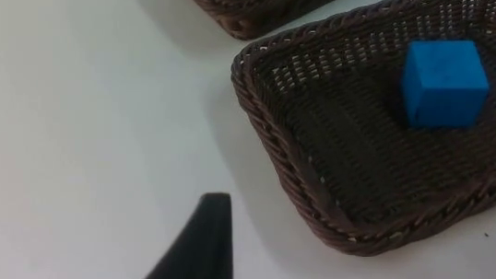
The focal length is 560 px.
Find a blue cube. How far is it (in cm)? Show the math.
Position in the image: (445, 86)
Edge pixels: (402, 84), (488, 84)
Span in the image = 488 − 402 = 86 px
True span ≈ 6.7 cm
Depth = focal length × true span ÷ span in the image = 560 × 6.7 ÷ 86 = 43.6 cm
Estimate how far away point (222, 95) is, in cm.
50.2
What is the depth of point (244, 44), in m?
0.54
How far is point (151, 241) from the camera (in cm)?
41.5
